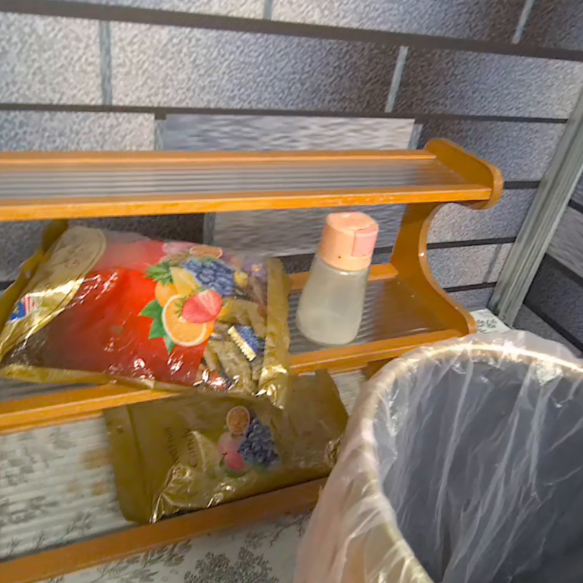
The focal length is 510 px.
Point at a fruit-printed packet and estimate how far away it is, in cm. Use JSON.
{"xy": [125, 307], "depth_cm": 41.0}
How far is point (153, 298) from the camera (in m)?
0.416
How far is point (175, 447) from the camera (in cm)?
51.5
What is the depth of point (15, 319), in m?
0.398
